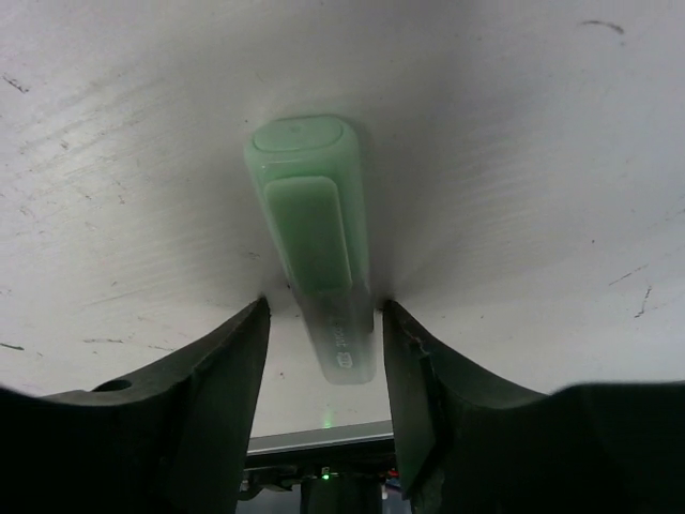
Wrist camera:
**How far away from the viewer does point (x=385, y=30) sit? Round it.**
8 cm.

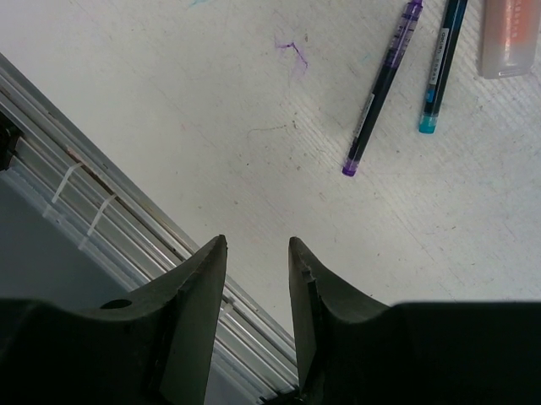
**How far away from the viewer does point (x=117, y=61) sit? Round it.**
26 cm.

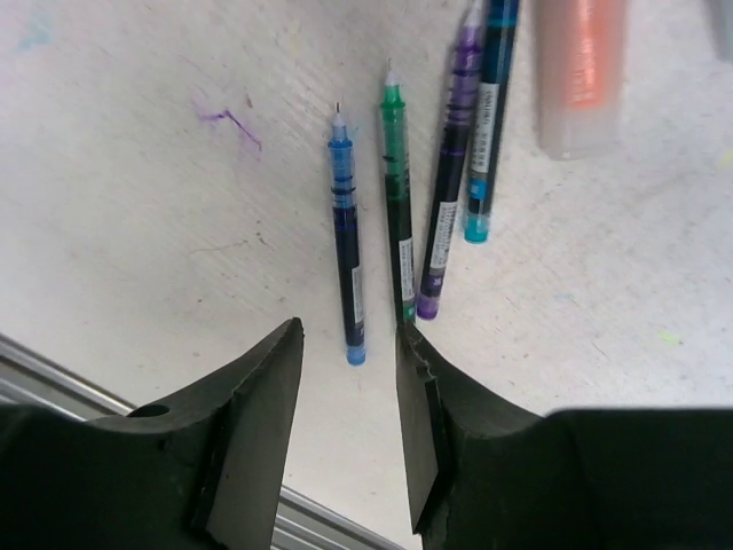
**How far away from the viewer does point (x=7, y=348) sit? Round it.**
26 cm.

